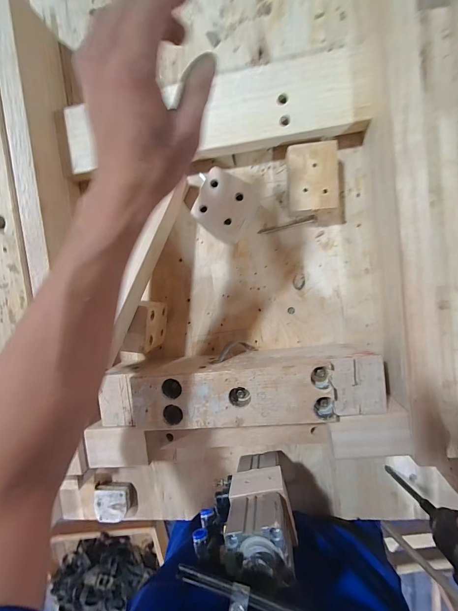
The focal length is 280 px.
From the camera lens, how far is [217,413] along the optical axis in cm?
31.3

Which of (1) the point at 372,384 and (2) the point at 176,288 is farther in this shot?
(2) the point at 176,288

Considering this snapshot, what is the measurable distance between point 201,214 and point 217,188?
35mm

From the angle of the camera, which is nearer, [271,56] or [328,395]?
[328,395]

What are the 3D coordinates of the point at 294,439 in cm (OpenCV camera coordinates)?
(8.4, 17.4, 36.1)

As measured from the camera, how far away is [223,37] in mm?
362

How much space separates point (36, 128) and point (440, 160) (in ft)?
1.434

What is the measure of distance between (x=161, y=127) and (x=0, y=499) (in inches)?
9.86

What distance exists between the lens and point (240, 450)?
15.70 inches

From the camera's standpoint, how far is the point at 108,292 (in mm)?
206

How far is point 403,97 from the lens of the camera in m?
0.267

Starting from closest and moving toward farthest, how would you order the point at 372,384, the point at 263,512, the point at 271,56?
the point at 263,512 → the point at 372,384 → the point at 271,56

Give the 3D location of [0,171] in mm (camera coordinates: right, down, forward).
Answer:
(-260, -153, 318)

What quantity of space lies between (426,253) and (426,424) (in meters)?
0.175

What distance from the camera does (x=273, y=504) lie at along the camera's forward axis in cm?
27.1

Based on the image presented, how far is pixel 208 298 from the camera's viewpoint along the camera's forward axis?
392mm

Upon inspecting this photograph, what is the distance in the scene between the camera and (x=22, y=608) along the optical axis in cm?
15.2

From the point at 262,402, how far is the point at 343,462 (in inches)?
7.03

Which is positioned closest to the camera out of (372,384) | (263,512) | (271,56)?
(263,512)

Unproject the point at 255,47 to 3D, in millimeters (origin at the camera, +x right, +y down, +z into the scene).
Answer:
(34, -330, 358)

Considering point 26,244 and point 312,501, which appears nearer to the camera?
point 26,244

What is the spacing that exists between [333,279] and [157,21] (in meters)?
0.302

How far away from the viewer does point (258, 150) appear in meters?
0.366
